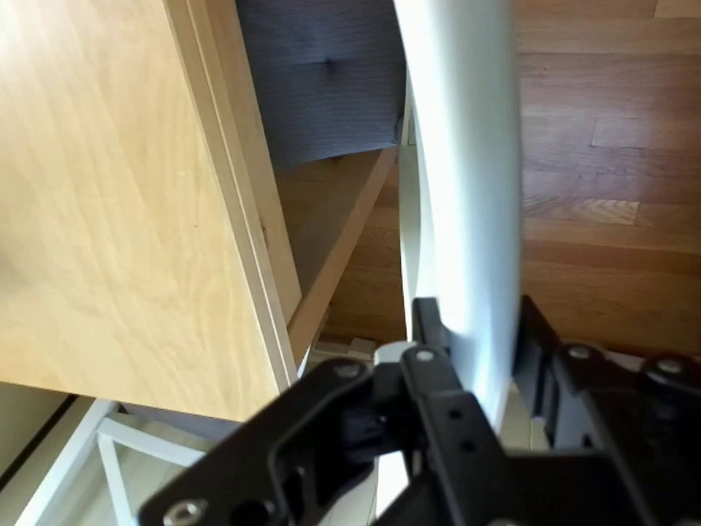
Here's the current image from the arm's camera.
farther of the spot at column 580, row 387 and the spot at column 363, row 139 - The spot at column 363, row 139.
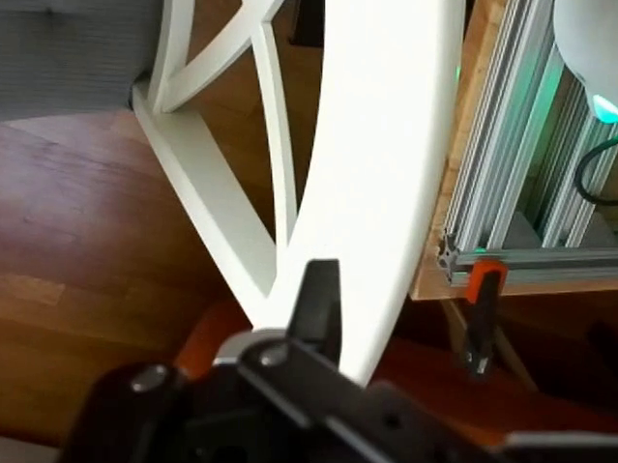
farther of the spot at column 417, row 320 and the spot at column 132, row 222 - The spot at column 417, row 320.
